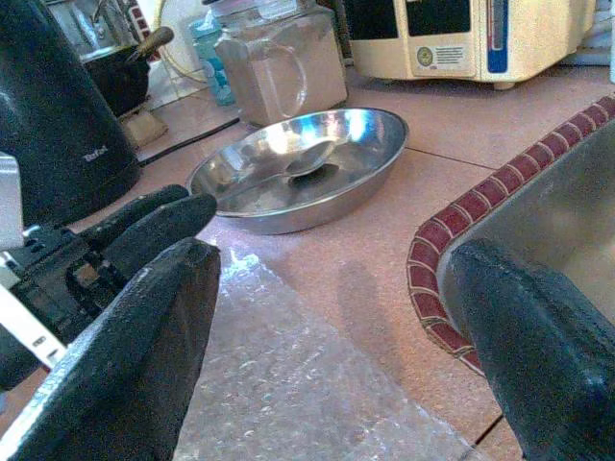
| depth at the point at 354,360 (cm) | 17.4 |
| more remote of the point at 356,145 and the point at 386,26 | point at 386,26 |
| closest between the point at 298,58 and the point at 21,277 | point at 21,277 |
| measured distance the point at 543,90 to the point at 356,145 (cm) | 18.4 |
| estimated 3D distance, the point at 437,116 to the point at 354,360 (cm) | 27.6 |
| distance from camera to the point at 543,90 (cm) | 35.4 |
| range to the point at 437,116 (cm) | 36.9 |
